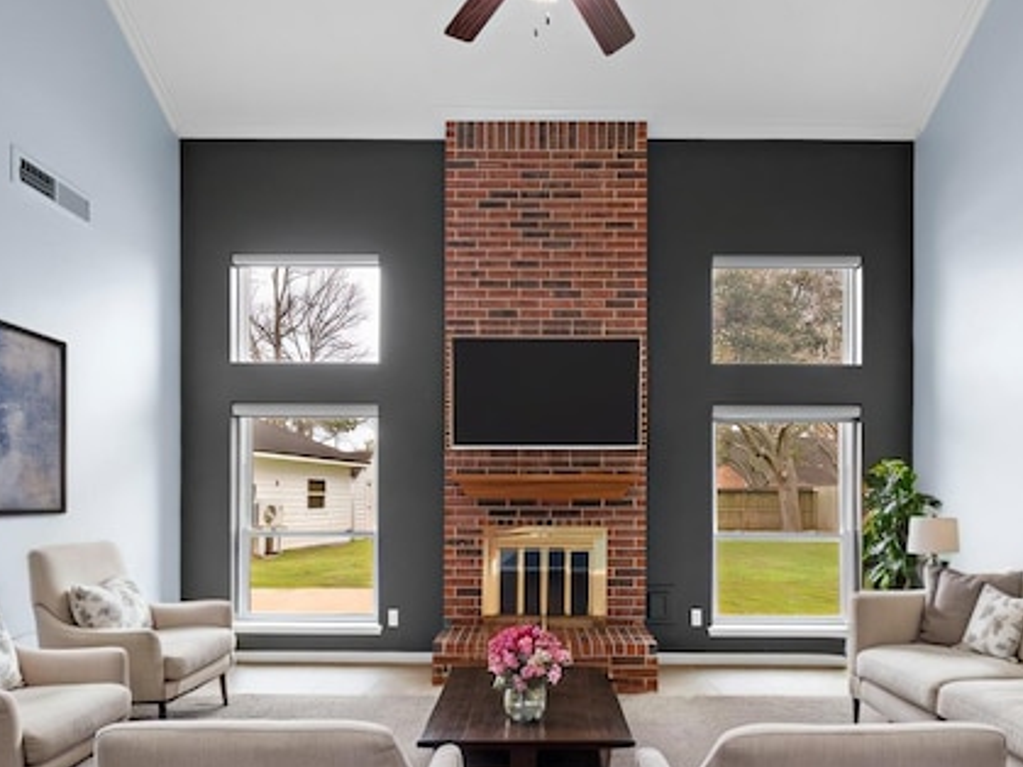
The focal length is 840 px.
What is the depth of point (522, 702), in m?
3.262
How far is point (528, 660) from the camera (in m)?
3.252
